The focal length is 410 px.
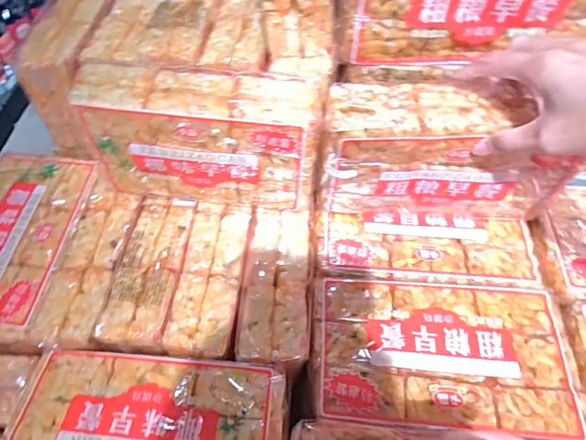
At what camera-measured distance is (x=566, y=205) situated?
480 millimetres

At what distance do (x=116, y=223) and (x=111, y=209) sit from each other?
0.074 ft

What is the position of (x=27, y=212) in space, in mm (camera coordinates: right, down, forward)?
(-306, -8, 451)

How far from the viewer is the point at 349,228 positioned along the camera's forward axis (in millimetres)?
466

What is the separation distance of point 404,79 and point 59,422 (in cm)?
45.0

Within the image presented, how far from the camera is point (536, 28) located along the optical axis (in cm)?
38.4

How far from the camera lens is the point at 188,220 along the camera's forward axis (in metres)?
0.449

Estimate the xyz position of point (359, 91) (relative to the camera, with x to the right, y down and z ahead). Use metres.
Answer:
(0.059, -0.116, 0.378)

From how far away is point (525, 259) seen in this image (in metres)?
0.452

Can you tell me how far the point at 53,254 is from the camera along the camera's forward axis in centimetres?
42.4

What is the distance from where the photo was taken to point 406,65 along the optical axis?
16.43 inches

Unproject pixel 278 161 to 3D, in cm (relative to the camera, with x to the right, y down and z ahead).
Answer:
(-1.4, -5.7, 39.9)

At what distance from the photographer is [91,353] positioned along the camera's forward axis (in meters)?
0.377

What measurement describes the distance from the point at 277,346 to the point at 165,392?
4.21 inches

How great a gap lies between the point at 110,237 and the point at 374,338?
0.954 ft

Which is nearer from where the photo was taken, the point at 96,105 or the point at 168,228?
the point at 96,105

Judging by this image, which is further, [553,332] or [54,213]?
[54,213]

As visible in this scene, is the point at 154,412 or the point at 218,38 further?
the point at 218,38

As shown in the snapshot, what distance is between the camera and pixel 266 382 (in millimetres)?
362

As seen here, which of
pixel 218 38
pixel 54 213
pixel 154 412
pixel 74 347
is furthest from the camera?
pixel 54 213

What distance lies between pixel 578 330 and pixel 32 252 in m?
0.556

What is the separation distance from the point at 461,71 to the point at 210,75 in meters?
0.226

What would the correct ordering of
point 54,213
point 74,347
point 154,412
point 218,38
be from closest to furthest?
1. point 154,412
2. point 74,347
3. point 218,38
4. point 54,213
